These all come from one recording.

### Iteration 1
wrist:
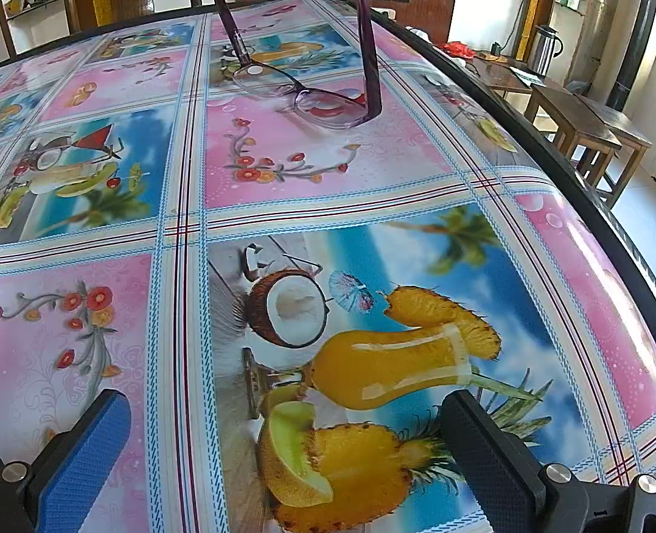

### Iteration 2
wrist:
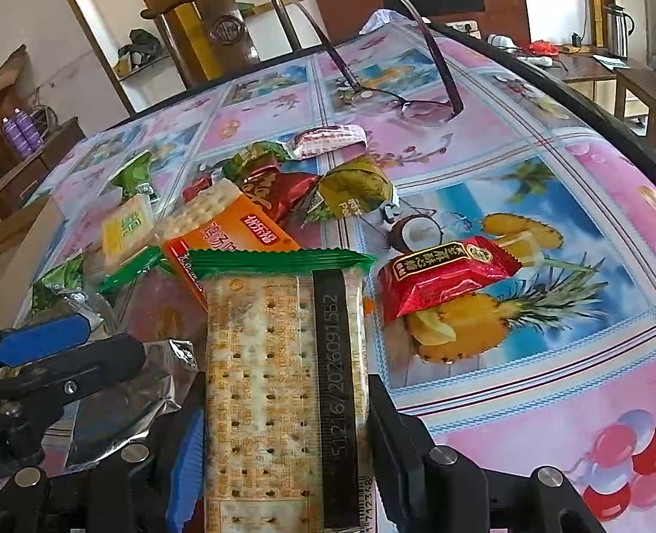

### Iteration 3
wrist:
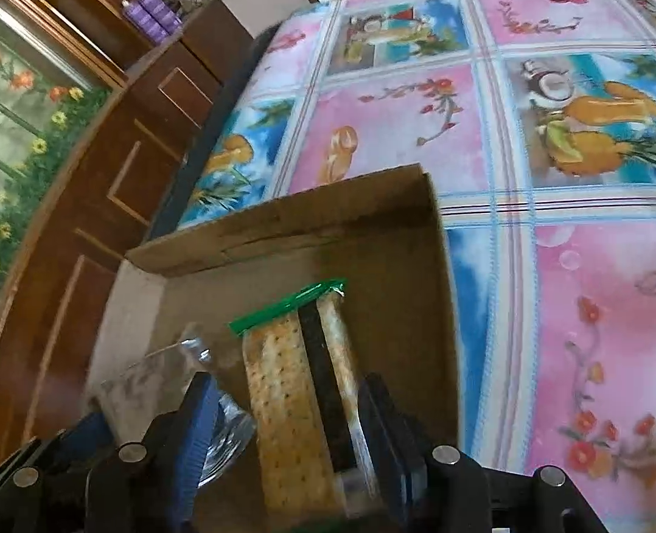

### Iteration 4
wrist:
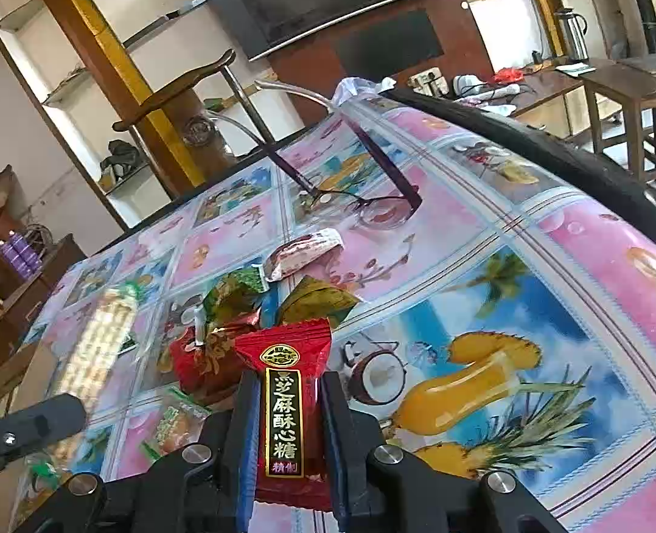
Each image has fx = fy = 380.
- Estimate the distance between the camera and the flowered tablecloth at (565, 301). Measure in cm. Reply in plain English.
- It's about 15.3 cm away.
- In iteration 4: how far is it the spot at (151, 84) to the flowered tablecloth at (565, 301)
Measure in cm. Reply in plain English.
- Roughly 168.3 cm.
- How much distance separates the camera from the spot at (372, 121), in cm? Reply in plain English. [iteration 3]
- The camera is 24.2 cm from the spot at (372, 121).
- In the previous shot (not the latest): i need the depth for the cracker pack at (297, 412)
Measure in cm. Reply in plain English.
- The cracker pack at (297, 412) sits about 13.7 cm away.
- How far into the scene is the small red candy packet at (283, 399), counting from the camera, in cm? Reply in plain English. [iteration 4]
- 10.7 cm from the camera.
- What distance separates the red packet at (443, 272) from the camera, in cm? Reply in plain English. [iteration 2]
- 15.7 cm or so.
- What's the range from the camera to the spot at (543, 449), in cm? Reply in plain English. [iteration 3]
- Its depth is about 10.9 cm.
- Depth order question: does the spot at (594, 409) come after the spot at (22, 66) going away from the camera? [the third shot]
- No.
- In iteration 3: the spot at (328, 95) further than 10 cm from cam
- Yes.
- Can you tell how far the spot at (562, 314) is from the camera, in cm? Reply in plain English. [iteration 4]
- 15.0 cm or so.
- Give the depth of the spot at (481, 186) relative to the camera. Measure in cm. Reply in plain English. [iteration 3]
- Roughly 17.8 cm from the viewpoint.
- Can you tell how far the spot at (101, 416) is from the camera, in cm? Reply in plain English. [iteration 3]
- Somewhere near 16.3 cm.
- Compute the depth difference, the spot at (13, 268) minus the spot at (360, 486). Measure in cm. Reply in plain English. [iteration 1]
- 3.6 cm.
